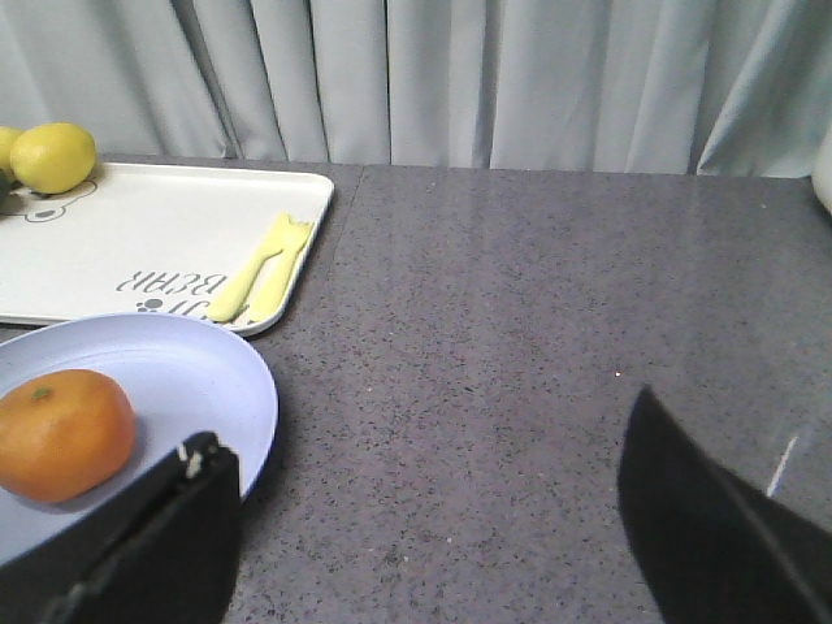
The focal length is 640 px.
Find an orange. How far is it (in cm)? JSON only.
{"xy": [68, 423], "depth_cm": 33.5}
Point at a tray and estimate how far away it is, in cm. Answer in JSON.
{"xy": [146, 237], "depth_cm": 59.0}
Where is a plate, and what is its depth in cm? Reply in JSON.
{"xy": [189, 376], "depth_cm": 43.6}
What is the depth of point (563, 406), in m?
0.42
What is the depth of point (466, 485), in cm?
37.3
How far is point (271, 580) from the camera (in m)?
0.33
